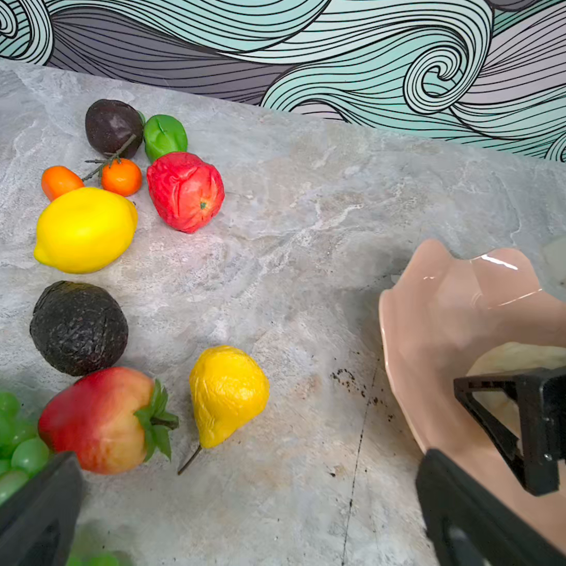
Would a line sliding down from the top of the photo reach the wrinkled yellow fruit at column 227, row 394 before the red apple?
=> No.
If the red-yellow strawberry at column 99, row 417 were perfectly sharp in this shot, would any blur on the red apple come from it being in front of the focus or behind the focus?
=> Behind the focus.
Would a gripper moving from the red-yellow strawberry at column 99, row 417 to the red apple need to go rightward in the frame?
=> Yes.
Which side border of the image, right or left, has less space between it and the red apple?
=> Left.
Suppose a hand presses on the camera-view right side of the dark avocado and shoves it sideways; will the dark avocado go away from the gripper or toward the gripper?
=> Away from the gripper.
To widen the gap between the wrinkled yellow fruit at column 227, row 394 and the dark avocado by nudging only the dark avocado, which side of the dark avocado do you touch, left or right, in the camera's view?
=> Right.
